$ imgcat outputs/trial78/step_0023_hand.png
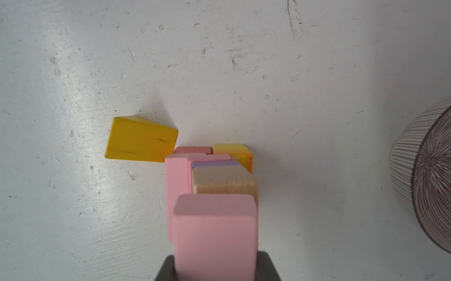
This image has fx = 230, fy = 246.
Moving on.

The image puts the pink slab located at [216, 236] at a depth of 7.9 cm.
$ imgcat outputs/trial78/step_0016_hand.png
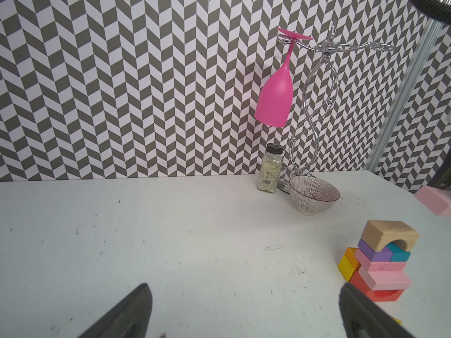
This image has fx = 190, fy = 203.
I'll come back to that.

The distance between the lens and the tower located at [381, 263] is 23.5 cm.
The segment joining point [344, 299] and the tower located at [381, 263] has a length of 23.7 cm.
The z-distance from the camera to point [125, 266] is 27.6 cm.
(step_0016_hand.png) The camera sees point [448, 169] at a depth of 18.4 cm.
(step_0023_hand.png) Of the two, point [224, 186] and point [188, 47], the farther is point [188, 47].
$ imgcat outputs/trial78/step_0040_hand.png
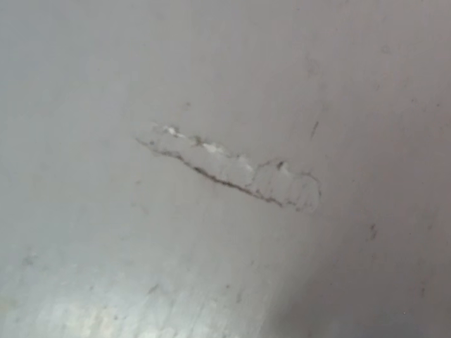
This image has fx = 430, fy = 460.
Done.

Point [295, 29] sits 9.0 cm from the camera.
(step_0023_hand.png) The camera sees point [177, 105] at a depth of 19.6 cm.
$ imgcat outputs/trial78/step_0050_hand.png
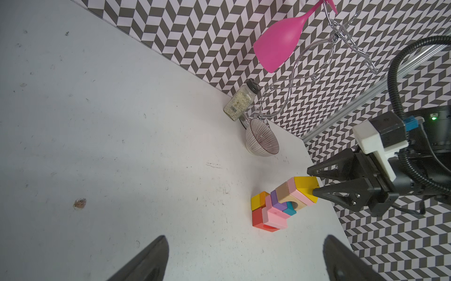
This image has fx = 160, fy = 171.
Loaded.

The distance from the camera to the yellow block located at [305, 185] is 29.4 cm.
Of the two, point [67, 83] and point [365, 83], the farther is point [365, 83].
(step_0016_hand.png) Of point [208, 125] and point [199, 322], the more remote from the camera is point [208, 125].
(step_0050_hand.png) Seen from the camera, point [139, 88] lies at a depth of 31.5 cm.
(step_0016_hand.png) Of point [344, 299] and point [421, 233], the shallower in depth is point [344, 299].
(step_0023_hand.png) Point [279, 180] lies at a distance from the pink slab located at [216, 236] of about 14.1 cm.
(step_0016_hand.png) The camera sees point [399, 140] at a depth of 69.4 cm.
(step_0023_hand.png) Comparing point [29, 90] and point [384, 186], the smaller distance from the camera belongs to point [29, 90].
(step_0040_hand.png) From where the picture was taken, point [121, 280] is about 10.8 cm away.
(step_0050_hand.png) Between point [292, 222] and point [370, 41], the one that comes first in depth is point [292, 222].
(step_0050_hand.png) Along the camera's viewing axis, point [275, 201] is 30.9 cm out.
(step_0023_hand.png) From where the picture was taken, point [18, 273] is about 19.9 cm away.
